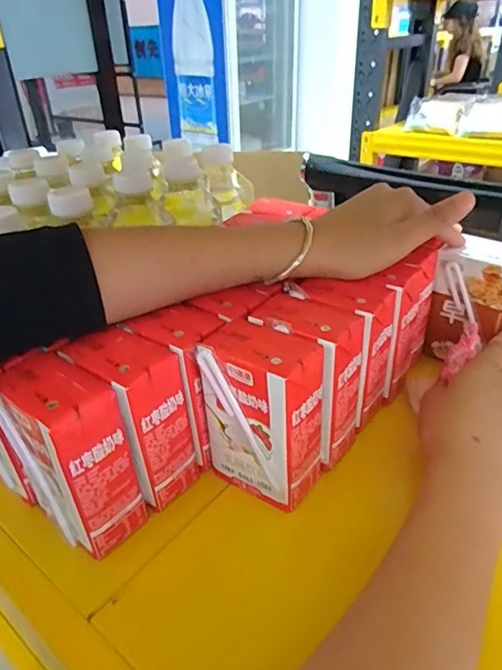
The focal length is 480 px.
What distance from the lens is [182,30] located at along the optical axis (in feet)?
8.063

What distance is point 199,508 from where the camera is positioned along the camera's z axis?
1.033ft

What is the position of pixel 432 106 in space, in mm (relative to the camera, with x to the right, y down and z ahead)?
(481, -605, 1282)

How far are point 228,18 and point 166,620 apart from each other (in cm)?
253.2

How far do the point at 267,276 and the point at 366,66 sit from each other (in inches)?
47.08

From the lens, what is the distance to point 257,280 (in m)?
0.339

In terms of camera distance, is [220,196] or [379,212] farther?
[220,196]

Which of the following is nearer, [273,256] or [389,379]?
[273,256]

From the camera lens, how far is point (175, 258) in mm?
300

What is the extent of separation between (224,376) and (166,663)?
0.497 ft

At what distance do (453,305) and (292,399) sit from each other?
212 mm

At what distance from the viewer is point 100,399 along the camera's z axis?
9.98 inches

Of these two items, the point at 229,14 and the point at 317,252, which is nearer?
the point at 317,252

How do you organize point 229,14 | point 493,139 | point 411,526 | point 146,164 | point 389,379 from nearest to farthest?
point 411,526 < point 389,379 < point 146,164 < point 493,139 < point 229,14

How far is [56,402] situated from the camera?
247 millimetres

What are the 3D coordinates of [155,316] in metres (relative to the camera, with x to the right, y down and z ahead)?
(-0.063, -0.012, 0.318)

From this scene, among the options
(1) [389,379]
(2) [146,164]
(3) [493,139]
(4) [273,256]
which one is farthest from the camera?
(3) [493,139]

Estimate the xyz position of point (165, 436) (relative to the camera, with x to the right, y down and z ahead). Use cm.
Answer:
(-5.2, 6.1, 29.3)

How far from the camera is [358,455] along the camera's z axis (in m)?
0.349

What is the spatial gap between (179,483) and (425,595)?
0.528 ft

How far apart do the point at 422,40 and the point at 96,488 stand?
5.384ft

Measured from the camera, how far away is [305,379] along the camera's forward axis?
10.59 inches

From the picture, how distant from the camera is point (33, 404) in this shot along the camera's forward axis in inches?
9.73
